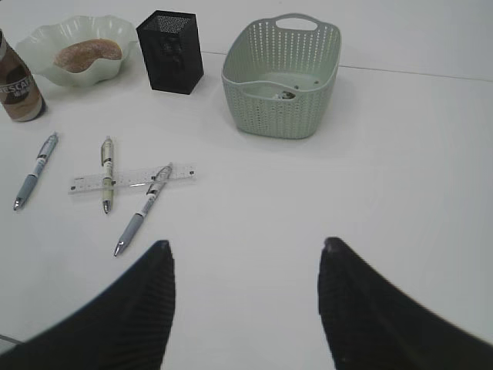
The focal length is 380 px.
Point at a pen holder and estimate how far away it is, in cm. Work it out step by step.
Pixel: (168, 34)
Opposite edges: (143, 56), (199, 48)
Size in pixels = √((199 - 143)² + (56 - 48)²) = 57 px
Actual size ≈ 9.2 cm
Depth = focal length × actual size / size in pixels = 380 × 9.2 / 57 = 61.3 cm
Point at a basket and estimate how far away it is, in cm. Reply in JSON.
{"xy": [280, 71], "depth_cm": 67.6}
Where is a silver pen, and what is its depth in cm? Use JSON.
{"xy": [31, 180], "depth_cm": 50.3}
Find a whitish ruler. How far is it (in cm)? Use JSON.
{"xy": [137, 177], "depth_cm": 49.6}
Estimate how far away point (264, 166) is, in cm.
51.3
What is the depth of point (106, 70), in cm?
65.8
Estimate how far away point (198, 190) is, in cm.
48.8
